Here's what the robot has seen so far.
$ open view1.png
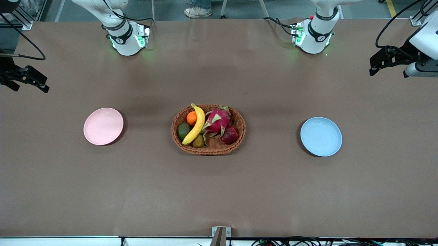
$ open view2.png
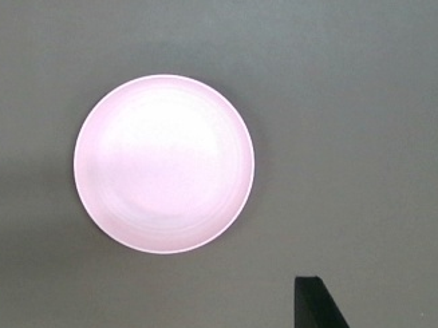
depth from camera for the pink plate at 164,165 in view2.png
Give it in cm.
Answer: 57.9 centimetres, roughly.
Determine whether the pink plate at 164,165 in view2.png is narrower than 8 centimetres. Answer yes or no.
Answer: no
